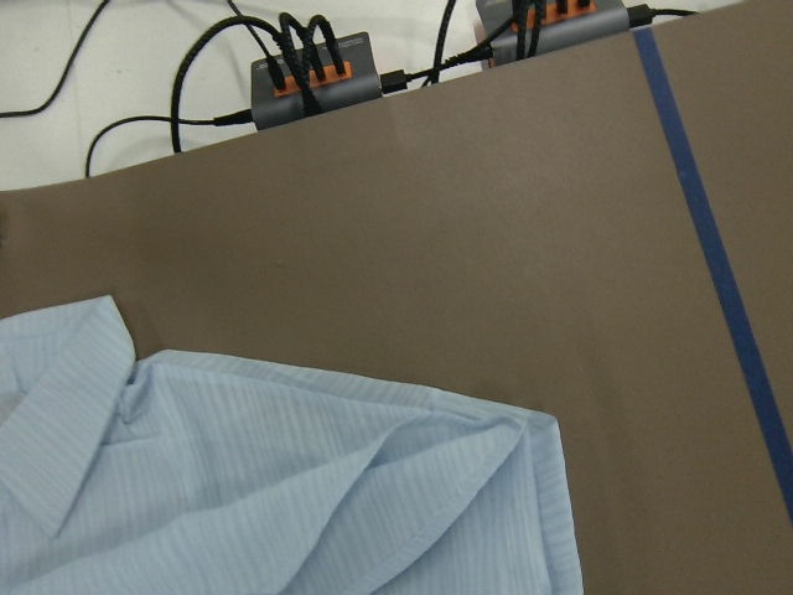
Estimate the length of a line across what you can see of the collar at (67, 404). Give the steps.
Physical size ≈ 11.0 cm
Endpoints: (67, 305), (67, 516)
Size in the image = 516 - 305 = 211 px
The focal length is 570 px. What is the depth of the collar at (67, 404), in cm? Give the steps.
Depth = focal length × physical size / size in the image = 570 × 11.0 / 211 = 29.7 cm
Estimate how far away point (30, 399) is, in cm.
30.7
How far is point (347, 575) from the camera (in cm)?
26.9
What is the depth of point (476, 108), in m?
0.312
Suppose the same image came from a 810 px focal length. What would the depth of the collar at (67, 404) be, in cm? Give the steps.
Depth = focal length × physical size / size in the image = 810 × 11.0 / 211 = 42.2 cm
